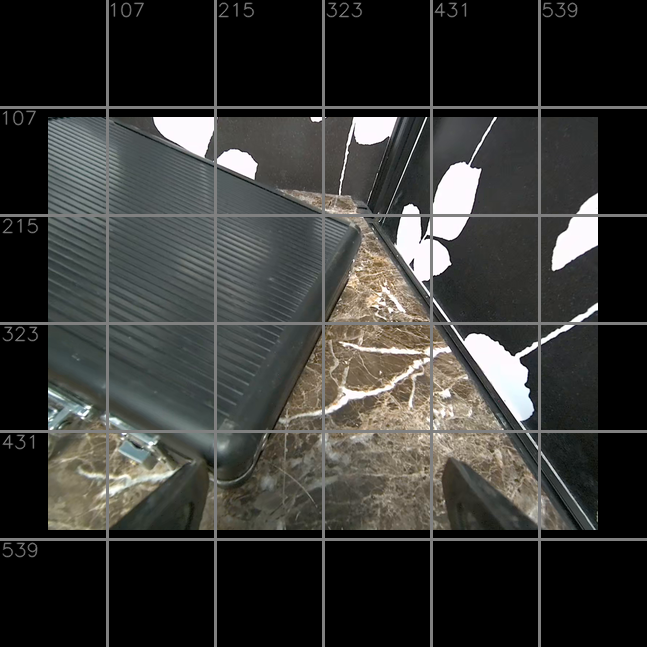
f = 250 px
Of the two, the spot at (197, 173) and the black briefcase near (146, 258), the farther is the spot at (197, 173).
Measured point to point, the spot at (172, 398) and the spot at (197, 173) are 19.6 cm apart.
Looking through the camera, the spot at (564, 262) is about 20.3 cm away.
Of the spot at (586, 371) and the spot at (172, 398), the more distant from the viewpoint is the spot at (586, 371).
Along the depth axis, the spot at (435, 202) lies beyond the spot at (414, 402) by 13.2 cm.
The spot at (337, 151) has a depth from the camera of 34.8 cm.
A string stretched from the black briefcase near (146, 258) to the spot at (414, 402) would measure 20.8 cm.
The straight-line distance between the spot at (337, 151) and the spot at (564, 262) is 29.0 cm.
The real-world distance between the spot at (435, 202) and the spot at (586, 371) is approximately 23.7 cm.
